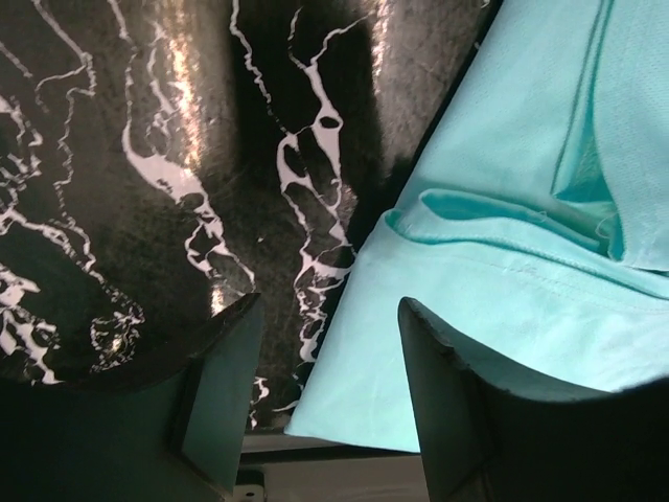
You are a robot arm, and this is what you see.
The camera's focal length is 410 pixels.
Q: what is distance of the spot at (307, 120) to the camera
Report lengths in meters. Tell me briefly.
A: Seen from the camera, the spot at (307, 120) lies at a depth of 0.15 metres.
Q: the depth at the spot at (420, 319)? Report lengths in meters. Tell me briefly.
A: From the viewpoint of this photo, the spot at (420, 319) is 0.12 metres away.
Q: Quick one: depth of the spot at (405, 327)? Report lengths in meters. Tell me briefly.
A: Along the camera's viewing axis, the spot at (405, 327) is 0.15 metres out.
